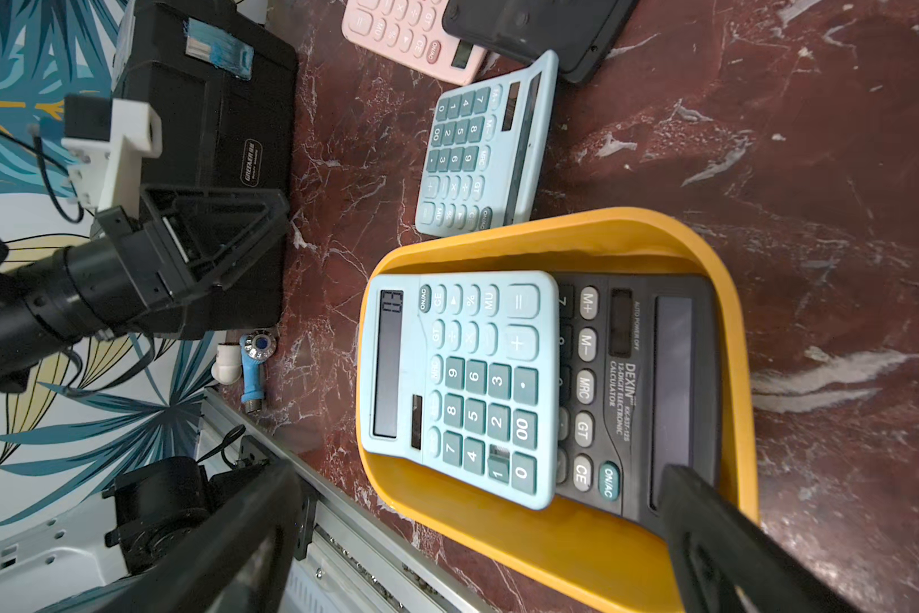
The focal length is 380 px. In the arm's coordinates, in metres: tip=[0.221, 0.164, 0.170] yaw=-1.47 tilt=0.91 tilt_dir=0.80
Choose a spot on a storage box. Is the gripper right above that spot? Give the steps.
Storage box: pixel (576, 548)
Going straight down, the gripper lands at: (637, 416)
Offset right in the image ≈ -0.031 m
Offset up in the image ≈ -0.062 m
Image right, in the arm's axes = (cos(yaw), sin(yaw)) = (cos(-1.47), sin(-1.47)) = (0.101, -0.995)
Image up, in the arm's axes = (-sin(yaw), cos(yaw)) = (0.995, 0.101)
Move = offset right · image right + offset up · image up = -0.031 · (0.101, -0.995) + (-0.062) · (0.995, 0.101) = (-0.065, 0.025) m
Goal = tip + move = (0.221, 0.164) + (-0.065, 0.025) = (0.156, 0.189) m
Distance to move = √((-0.065)² + 0.025²) = 0.070 m
Lined up (within 0.02 m)? 0.070 ≥ 0.02, so no
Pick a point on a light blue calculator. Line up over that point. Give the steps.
Light blue calculator: pixel (459, 352)
Going straight down, the gripper lands at: (637, 416)
Offset right in the image ≈ -0.101 m
Offset up in the image ≈ 0.028 m
Image right, in the arm's axes = (cos(yaw), sin(yaw)) = (cos(-1.47), sin(-1.47)) = (0.101, -0.995)
Image up, in the arm's axes = (-sin(yaw), cos(yaw)) = (0.995, 0.101)
Move = offset right · image right + offset up · image up = -0.101 · (0.101, -0.995) + 0.028 · (0.995, 0.101) = (0.018, 0.103) m
Goal = tip + move = (0.221, 0.164) + (0.018, 0.103) = (0.239, 0.267) m
Distance to move = √(0.018² + 0.103²) = 0.105 m
Already lined up (within 0.02 m)? 0.105 ≥ 0.02, so no
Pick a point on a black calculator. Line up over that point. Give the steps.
Black calculator: pixel (640, 371)
Going straight down, the gripper lands at: (637, 416)
Offset right in the image ≈ 0.003 m
Offset up in the image ≈ 0.022 m
Image right, in the arm's axes = (cos(yaw), sin(yaw)) = (cos(-1.47), sin(-1.47)) = (0.101, -0.995)
Image up, in the arm's axes = (-sin(yaw), cos(yaw)) = (0.995, 0.101)
Move = offset right · image right + offset up · image up = 0.003 · (0.101, -0.995) + 0.022 · (0.995, 0.101) = (0.022, -0.001) m
Goal = tip + move = (0.221, 0.164) + (0.022, -0.001) = (0.243, 0.163) m
Distance to move = √(0.022² + (-0.001)²) = 0.022 m
Already lined up (within 0.02 m)? 0.022 ≥ 0.02, so no
